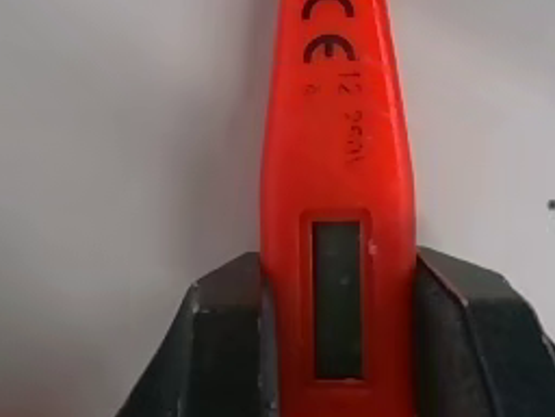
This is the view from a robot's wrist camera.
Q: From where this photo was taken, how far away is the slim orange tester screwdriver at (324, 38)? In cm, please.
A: 9.1 centimeters
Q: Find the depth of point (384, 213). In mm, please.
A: 89 millimeters
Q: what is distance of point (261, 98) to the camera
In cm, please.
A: 10.1 centimeters
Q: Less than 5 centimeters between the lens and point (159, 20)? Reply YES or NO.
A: NO
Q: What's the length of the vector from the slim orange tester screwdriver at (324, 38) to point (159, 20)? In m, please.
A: 0.022 meters
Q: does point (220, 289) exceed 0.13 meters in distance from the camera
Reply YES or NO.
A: NO
